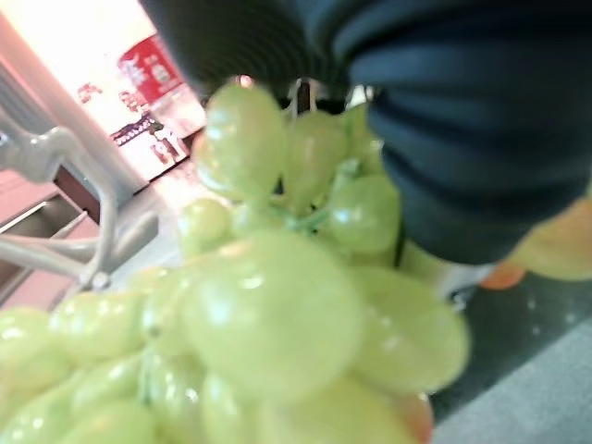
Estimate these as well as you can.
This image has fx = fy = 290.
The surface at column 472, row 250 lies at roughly 68 mm from the camera.
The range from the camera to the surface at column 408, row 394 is 85 mm.
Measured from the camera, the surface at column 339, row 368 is 80 mm away.
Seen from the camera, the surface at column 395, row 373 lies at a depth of 83 mm.
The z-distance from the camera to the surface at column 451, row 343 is 84 mm.
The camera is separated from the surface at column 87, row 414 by 80 mm.
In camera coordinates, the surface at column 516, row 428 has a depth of 79 mm.
